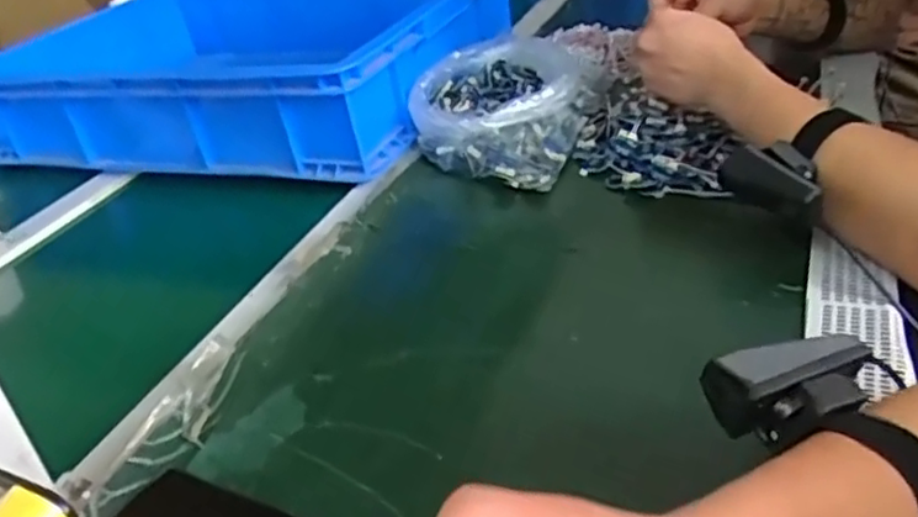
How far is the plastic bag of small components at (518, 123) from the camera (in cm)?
79.3
